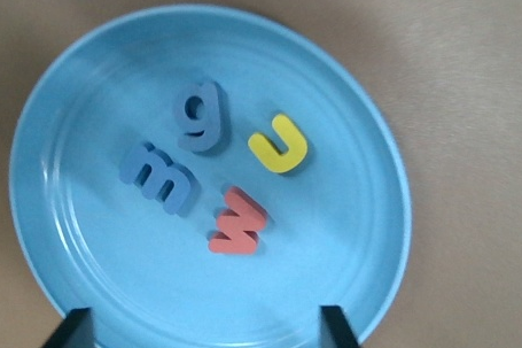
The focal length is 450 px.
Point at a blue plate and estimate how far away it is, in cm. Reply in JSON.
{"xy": [196, 319], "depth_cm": 24.6}
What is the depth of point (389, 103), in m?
0.204
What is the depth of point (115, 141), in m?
0.231
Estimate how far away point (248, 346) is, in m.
0.239
